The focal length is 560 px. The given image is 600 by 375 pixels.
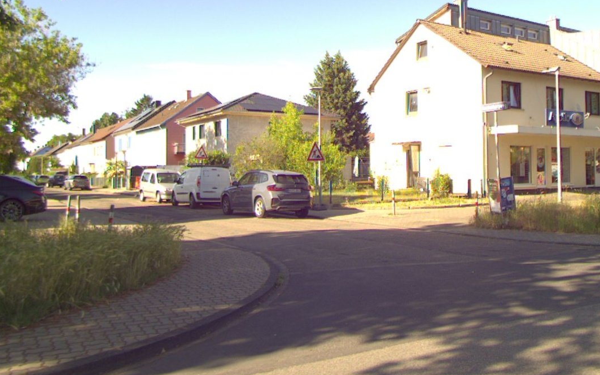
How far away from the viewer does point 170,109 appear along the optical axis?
55710 mm

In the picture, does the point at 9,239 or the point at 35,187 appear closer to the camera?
the point at 9,239

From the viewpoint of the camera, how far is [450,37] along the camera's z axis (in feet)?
89.9

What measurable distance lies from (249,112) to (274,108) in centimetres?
198

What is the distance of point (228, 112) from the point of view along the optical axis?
4258cm

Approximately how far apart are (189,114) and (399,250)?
3933 cm

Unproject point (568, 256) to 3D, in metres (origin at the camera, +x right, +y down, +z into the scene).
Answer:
(4.49, 1.11, 9.17)

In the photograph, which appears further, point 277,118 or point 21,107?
point 21,107

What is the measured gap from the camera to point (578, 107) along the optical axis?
30.3 meters

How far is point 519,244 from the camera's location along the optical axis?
1090cm

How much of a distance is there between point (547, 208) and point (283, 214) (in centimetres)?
807

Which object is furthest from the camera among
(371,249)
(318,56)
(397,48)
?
(318,56)

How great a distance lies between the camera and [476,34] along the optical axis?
3022cm

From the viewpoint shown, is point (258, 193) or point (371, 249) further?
point (258, 193)

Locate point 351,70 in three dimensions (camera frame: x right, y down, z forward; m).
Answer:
(6.24, -13.56, 65.82)

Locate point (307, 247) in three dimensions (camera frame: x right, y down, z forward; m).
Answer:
(0.16, 1.09, 10.80)

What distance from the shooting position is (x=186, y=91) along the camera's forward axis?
60.9 meters

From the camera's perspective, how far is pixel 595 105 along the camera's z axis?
31252 mm

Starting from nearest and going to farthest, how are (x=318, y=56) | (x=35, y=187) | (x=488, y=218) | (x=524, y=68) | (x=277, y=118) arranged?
(x=488, y=218), (x=35, y=187), (x=524, y=68), (x=277, y=118), (x=318, y=56)

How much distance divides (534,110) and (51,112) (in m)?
31.9

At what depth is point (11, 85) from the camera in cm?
3283

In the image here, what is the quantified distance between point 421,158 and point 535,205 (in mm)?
15804

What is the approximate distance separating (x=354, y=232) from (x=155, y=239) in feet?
18.1
